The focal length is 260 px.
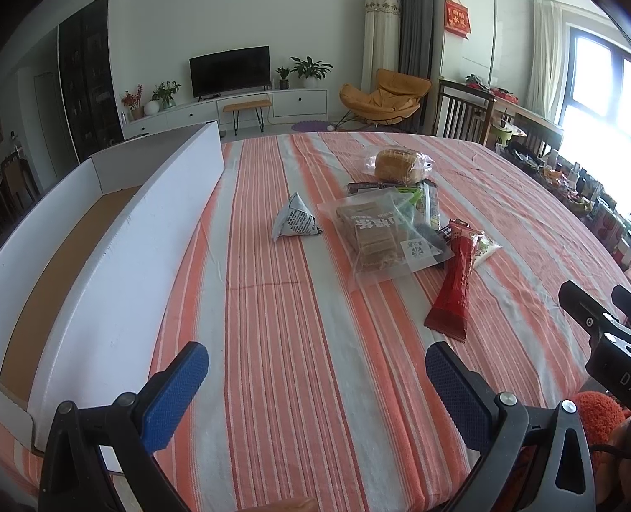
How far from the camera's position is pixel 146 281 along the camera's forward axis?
188 mm

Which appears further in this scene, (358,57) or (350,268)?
(358,57)

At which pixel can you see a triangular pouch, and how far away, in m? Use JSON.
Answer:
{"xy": [294, 221], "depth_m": 0.288}

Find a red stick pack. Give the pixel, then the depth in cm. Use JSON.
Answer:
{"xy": [454, 283], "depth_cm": 21.7}

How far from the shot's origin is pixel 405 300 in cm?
23.5

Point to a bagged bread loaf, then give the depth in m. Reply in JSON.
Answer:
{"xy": [396, 164], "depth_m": 0.373}

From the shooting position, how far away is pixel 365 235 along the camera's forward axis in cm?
26.5

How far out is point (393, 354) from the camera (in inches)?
7.60

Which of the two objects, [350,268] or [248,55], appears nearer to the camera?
[350,268]

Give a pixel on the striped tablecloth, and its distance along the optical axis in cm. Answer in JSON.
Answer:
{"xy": [294, 357], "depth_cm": 19.3}

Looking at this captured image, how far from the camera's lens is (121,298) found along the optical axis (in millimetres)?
149

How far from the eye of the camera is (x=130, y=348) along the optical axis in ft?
0.495

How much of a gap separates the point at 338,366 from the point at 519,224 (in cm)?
40.8

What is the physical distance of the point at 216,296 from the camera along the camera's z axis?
0.237m

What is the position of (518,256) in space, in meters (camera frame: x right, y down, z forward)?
(0.293, -0.004, 0.287)

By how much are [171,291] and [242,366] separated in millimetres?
120

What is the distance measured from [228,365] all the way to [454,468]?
0.643 feet

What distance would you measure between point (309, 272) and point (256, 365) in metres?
0.110

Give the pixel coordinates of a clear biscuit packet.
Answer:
[374,237]

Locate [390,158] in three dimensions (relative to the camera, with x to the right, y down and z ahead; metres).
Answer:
(0.118, -0.157, 0.378)

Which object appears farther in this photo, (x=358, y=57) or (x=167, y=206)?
(x=358, y=57)

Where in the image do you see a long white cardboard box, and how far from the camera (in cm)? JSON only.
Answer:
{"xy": [115, 248], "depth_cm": 14.5}

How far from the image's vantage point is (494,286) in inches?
9.71
